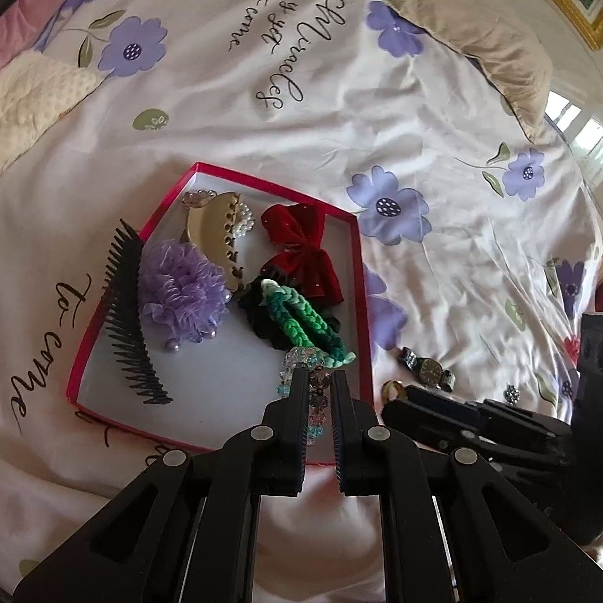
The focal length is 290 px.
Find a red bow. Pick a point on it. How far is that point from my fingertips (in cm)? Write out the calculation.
Where the fingertips would meet: pixel (318, 381), depth ~ 13.1 cm
Red bow: pixel (293, 227), depth ~ 29.2 cm
Forward = object depth - fingertip depth = 29.2 - 13.1 = 16.1 cm
Right of the fingertips ~ -2.6 cm
Down from the fingertips ~ -11.7 cm
Distance = sqrt(forward**2 + right**2 + down**2) = sqrt(16.1**2 + (-2.6)**2 + (-11.7)**2) = 20.1 cm
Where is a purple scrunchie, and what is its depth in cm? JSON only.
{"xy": [180, 285], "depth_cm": 19.4}
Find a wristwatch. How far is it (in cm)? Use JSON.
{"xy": [430, 373], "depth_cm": 28.3}
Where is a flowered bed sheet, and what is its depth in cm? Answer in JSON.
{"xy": [335, 101], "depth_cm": 40.3}
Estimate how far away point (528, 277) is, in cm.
55.0
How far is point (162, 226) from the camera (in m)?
0.241
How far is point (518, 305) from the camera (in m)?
0.443
